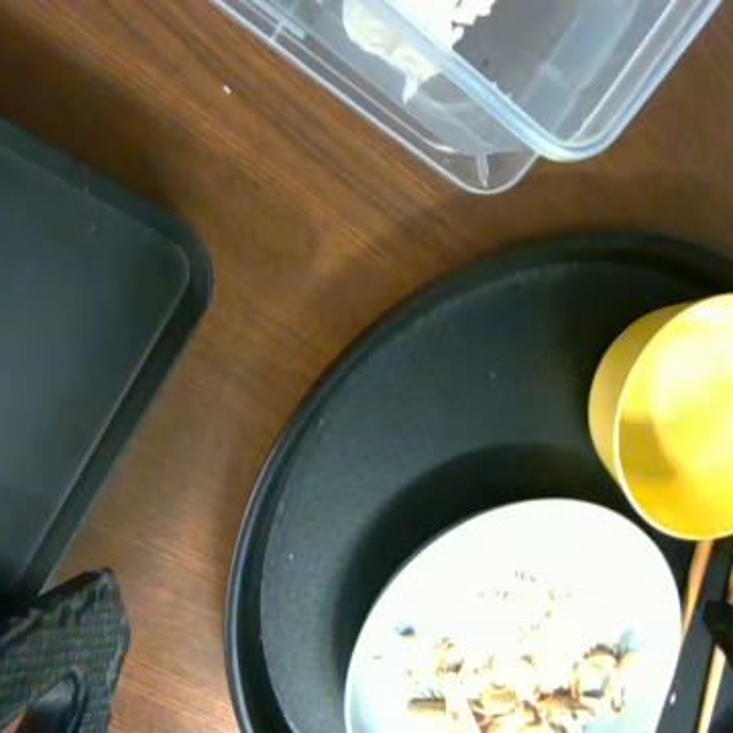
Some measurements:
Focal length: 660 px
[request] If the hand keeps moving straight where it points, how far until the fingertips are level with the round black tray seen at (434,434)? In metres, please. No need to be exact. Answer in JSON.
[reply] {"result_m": 0.20}
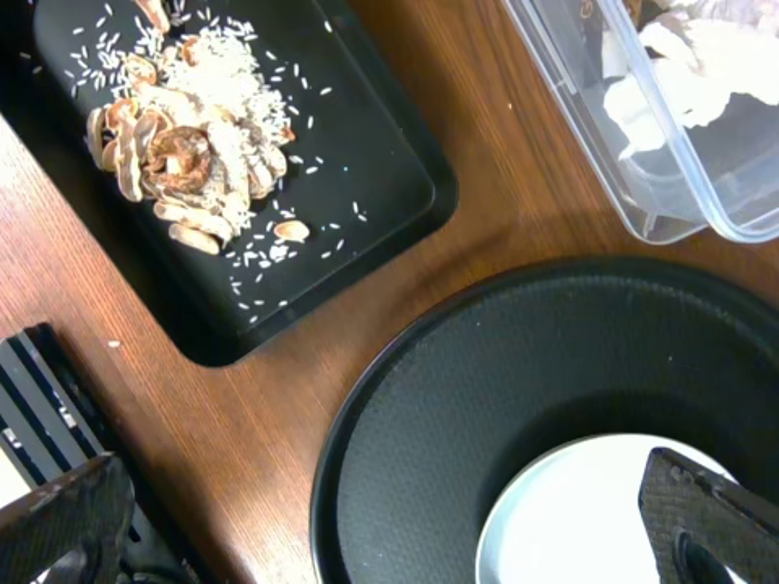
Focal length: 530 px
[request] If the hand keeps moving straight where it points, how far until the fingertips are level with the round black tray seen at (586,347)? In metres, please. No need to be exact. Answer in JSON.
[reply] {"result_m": 0.22}
